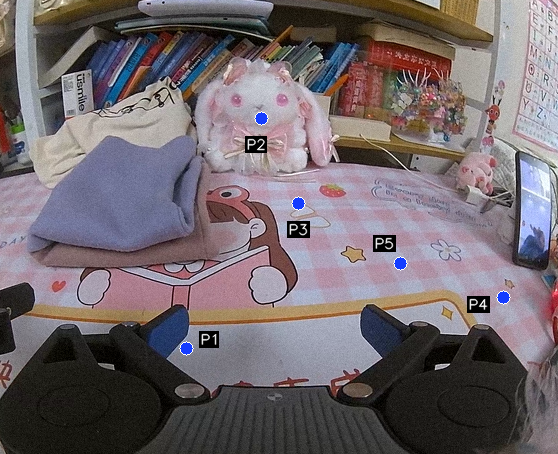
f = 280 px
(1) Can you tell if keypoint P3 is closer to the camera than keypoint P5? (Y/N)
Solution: N
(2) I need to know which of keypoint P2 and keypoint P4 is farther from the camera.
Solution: keypoint P2
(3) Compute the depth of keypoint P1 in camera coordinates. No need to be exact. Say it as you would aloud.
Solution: one hundred eighty-one millimetres
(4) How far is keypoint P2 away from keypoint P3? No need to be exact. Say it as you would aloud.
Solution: one hundred thirty millimetres
